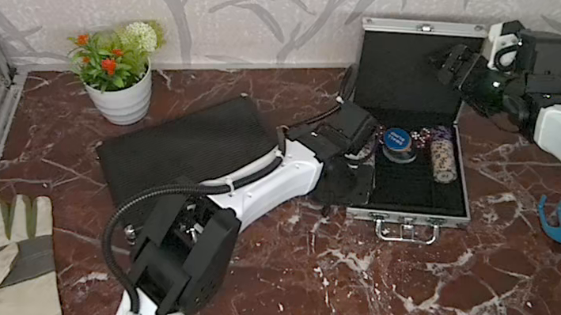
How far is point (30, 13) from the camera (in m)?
1.155
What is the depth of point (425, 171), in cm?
104.0
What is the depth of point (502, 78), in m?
0.878
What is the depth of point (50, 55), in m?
1.243
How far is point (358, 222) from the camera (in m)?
0.990
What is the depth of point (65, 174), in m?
1.069
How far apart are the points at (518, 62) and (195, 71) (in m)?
0.641
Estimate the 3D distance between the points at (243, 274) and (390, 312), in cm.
23.7
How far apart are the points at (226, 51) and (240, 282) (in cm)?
51.4
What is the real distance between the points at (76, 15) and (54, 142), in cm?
26.0
